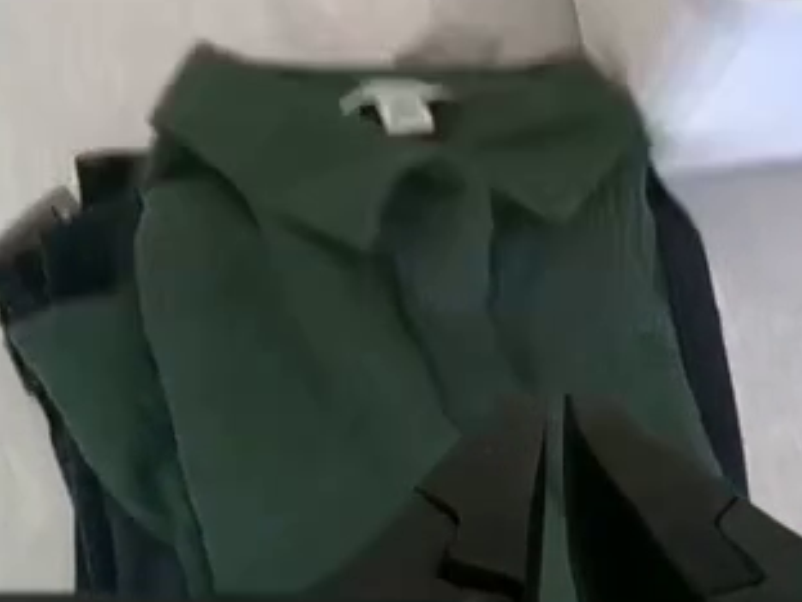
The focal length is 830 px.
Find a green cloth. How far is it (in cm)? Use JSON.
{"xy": [397, 279], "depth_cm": 29.1}
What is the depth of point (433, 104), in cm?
31.2
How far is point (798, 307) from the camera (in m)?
0.423
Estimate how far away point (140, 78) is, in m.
0.412
